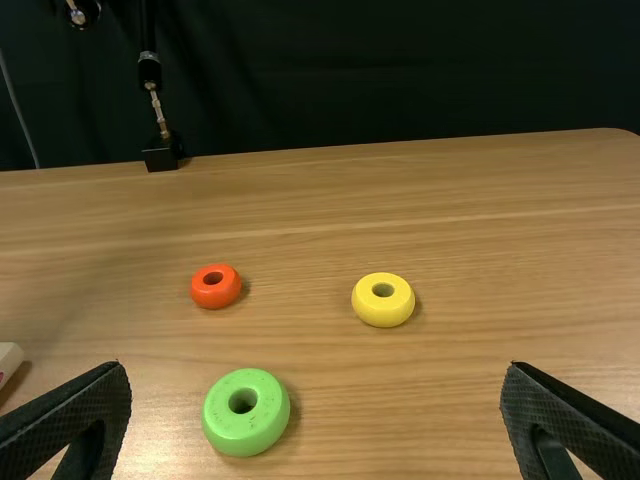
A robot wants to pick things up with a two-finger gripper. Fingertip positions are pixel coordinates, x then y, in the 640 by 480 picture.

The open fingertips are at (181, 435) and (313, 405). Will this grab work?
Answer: Yes

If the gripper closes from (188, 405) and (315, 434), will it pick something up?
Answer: Yes

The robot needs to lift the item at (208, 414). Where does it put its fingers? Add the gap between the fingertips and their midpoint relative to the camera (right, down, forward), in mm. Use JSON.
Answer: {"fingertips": [[188, 442], [303, 394]], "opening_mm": 74, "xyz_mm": [-40, 110, 240]}

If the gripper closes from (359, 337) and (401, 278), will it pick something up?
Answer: Yes

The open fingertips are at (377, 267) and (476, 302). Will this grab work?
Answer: No

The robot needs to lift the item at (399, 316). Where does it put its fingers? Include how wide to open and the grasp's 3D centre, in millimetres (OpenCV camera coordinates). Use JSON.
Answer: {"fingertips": [[339, 303], [428, 309]], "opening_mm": 70, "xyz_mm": [55, 52, 309]}

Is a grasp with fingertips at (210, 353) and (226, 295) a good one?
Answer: No

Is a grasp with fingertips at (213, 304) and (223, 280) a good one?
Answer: No

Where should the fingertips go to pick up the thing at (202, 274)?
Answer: [[180, 304], [253, 281]]

